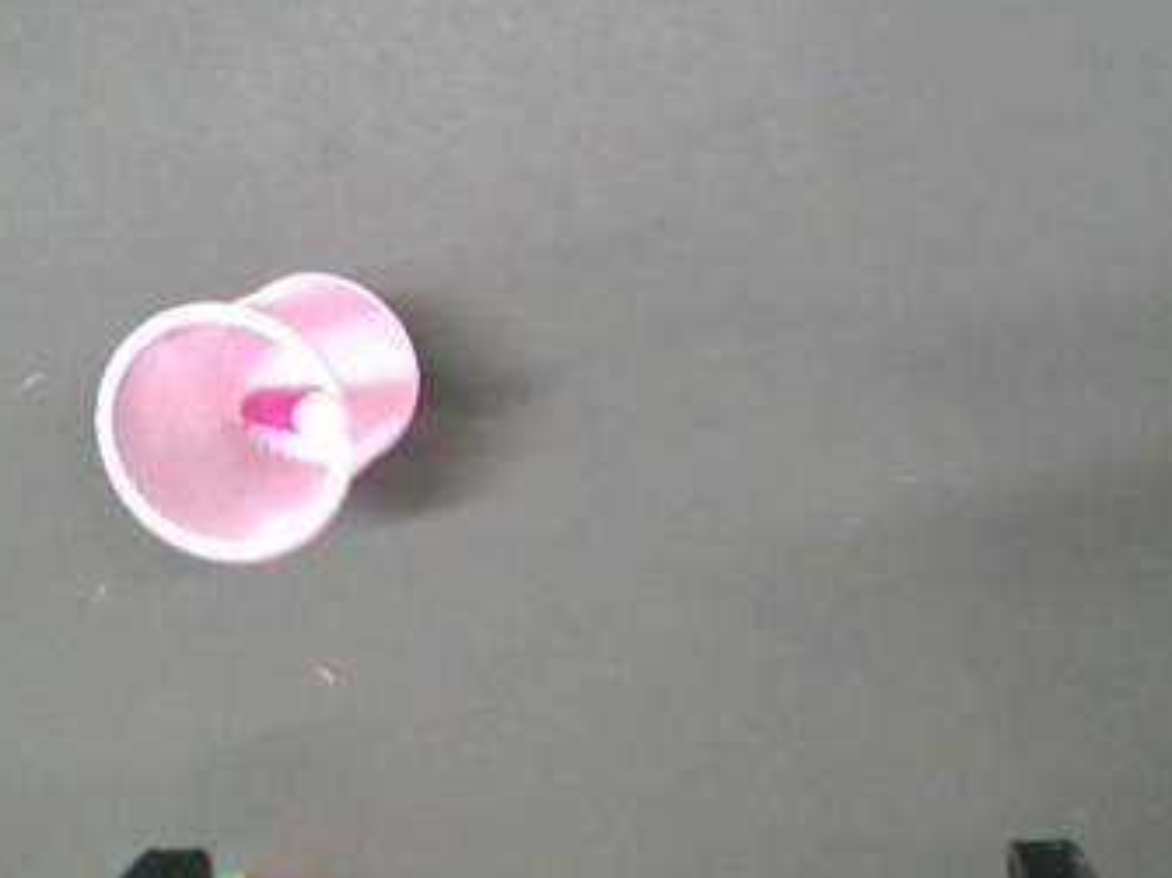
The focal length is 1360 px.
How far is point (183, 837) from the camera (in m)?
0.622
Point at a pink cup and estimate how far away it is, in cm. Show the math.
Position in the image: (246, 414)
Opposite edges: (107, 465), (417, 380)
Span in the image = √((417 − 107)² + (465 − 380)²) = 321 px
Actual span ≈ 12.1 cm
Distance from the camera = focal length × actual span ÷ span in the image = 1360 × 12.1 ÷ 321 = 51.3 cm
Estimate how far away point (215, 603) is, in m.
0.590
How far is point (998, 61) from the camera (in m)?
0.504
